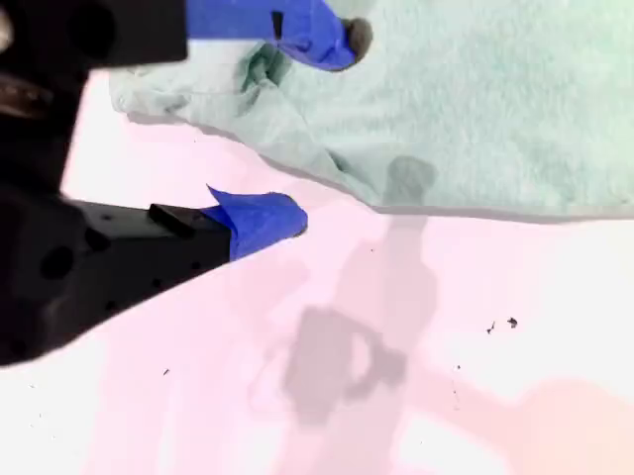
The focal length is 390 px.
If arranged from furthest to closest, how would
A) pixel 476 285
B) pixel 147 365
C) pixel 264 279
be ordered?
pixel 147 365
pixel 264 279
pixel 476 285

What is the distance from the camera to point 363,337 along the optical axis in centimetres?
14.7

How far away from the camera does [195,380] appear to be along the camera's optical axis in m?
0.213

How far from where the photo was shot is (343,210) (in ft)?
0.493

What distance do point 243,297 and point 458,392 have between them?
0.346 ft

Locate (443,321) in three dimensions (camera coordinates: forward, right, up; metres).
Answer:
(0.128, 0.041, -0.026)

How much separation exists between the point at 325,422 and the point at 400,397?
0.121ft

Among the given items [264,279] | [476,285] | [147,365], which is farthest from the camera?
[147,365]

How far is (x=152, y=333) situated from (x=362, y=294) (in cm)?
15.6

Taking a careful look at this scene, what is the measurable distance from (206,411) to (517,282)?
0.547ft

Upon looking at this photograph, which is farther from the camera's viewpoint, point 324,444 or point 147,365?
point 147,365

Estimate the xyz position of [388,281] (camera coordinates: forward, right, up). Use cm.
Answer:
(14.0, 2.5, -1.4)

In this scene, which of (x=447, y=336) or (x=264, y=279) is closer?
(x=447, y=336)

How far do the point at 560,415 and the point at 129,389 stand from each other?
0.252m

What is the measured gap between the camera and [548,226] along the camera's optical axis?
109 mm

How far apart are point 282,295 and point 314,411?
50 mm

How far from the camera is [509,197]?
0.110m

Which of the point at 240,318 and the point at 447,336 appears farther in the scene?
the point at 240,318

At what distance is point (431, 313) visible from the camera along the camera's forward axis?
13.1cm

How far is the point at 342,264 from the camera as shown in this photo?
0.152 m

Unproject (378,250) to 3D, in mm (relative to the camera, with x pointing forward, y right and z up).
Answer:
(143, 21, -3)

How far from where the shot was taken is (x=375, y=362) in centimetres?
14.4

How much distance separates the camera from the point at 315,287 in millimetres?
161
